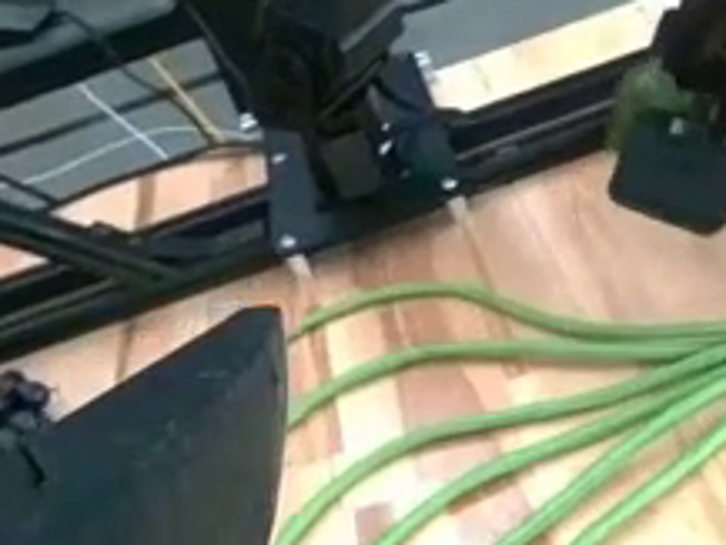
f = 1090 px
Query: Which of the two, pixel (356, 145) or pixel (647, 108), is further from the camera?
Result: The more distant is pixel (356, 145).
Query: Which of the two, pixel (302, 118) or pixel (222, 15), is further from the camera?
Result: The more distant is pixel (222, 15).
Query: Which of the two, pixel (322, 279) or pixel (513, 8), is further from the camera?
Result: The more distant is pixel (513, 8).
